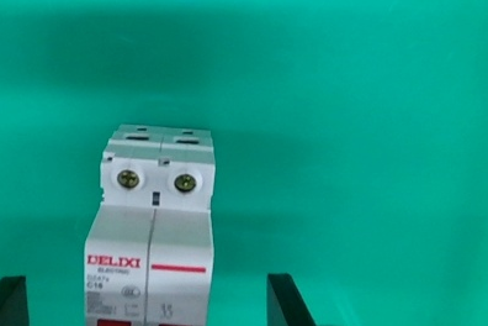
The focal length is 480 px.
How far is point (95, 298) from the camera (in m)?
0.137
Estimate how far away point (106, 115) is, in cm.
18.7
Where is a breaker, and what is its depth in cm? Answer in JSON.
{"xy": [148, 248], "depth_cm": 13.7}
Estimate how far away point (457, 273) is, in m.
0.201
